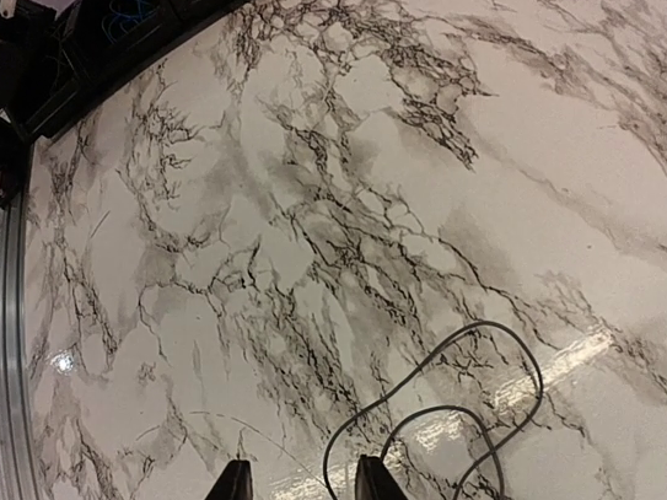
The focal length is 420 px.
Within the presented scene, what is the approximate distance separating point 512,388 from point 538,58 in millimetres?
208

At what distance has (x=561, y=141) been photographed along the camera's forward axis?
216 millimetres

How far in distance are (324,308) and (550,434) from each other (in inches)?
5.21

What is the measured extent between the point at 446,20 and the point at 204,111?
0.21 m

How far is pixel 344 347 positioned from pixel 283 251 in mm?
70

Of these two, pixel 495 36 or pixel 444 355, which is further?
pixel 495 36

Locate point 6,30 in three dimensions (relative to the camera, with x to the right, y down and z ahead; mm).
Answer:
(-300, -211, 275)

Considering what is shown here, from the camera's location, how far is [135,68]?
41.0cm

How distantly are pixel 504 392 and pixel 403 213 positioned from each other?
109 millimetres

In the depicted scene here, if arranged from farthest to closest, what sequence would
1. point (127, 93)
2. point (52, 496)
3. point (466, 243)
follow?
1. point (127, 93)
2. point (52, 496)
3. point (466, 243)

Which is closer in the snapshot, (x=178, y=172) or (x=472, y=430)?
(x=472, y=430)

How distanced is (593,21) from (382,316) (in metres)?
0.26

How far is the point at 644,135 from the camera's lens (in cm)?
19.8

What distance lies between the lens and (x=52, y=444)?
25.5 cm

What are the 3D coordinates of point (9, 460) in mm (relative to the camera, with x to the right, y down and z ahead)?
(-287, 188, 266)

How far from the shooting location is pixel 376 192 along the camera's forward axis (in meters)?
0.24

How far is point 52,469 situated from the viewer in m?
0.25

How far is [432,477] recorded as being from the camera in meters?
0.17

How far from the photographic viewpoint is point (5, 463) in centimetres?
26.6

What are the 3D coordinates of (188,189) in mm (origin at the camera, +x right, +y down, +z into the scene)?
(-107, -45, 299)

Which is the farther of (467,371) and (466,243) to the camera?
(466,243)

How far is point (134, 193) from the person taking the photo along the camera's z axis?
32.1 centimetres

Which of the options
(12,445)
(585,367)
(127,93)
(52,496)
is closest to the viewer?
(585,367)
